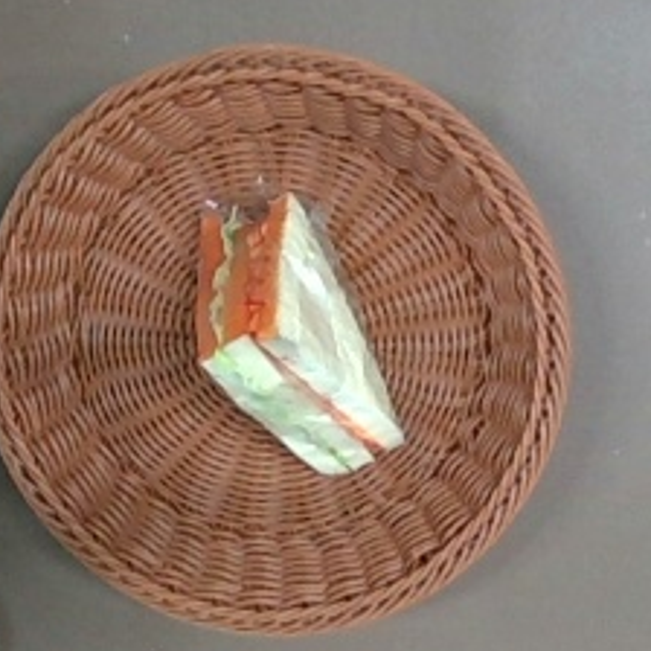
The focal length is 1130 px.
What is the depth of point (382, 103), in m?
0.530
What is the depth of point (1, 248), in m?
0.551
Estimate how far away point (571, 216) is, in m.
0.591
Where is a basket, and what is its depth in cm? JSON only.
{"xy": [97, 486], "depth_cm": 59.4}
